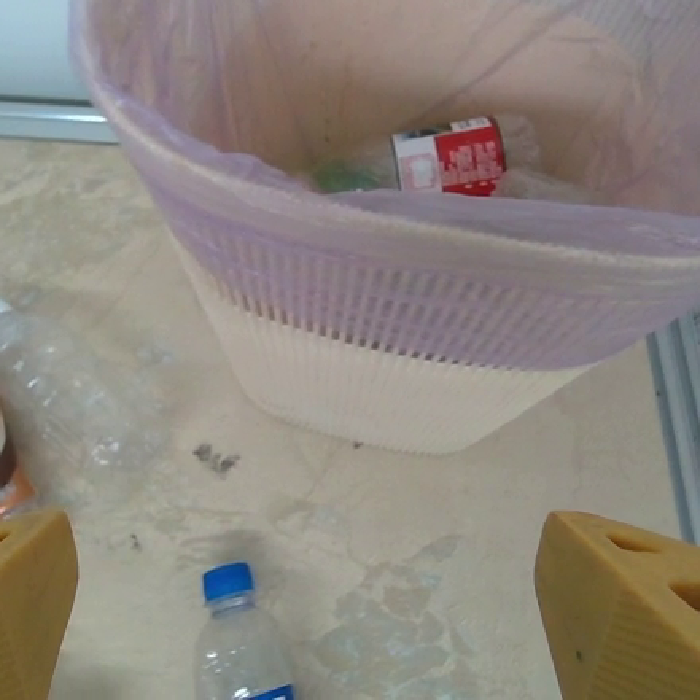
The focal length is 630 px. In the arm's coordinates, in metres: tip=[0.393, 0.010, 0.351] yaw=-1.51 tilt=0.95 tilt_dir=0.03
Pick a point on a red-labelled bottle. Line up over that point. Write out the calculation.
Red-labelled bottle: pixel (449, 156)
Spot straight below the gripper: (290, 618)
Gap right in the picture ≈ 0.094 m
Gap up in the picture ≈ 0.253 m
Picture right, in the arm's axes = (cos(yaw), sin(yaw)) = (cos(-1.51), sin(-1.51)) = (0.061, -0.998)
Picture up, in the arm's axes = (-sin(yaw), cos(yaw)) = (0.998, 0.061)
Move = gap right × picture right + gap up × picture up = 0.094 × (0.061, -0.998) + 0.253 × (0.998, 0.061) = (0.258, -0.078) m
Goal = tip + move = (0.393, 0.010) + (0.258, -0.078) = (0.651, -0.068) m
Length of the move = √(0.258² + (-0.078)²) = 0.270 m
Lined up to begin with (within 0.02 m)? 0.270 ≥ 0.02, so no
